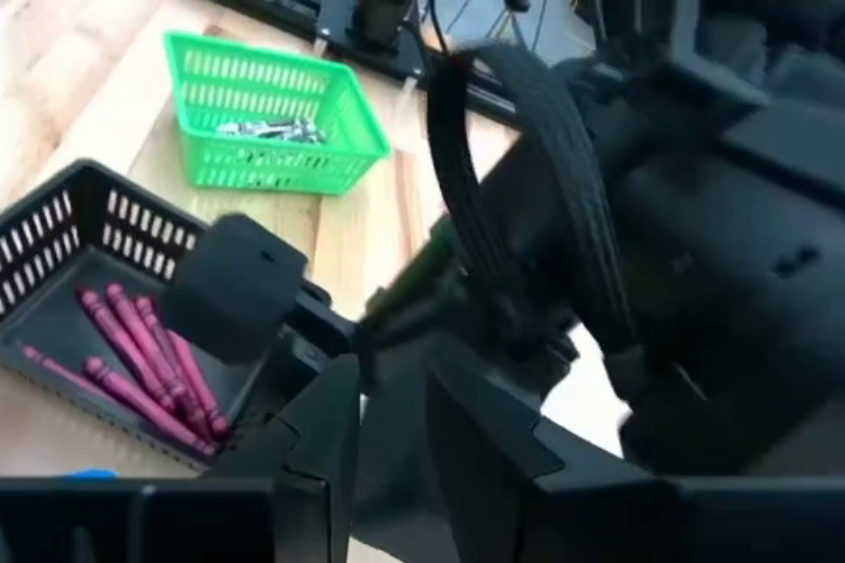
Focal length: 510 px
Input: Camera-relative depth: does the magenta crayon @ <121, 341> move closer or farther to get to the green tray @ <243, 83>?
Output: Farther
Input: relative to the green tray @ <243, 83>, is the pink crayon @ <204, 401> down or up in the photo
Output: Down
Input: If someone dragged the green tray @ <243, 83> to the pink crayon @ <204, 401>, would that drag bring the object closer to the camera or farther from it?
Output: Closer
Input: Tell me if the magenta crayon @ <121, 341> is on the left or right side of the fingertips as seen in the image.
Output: Left
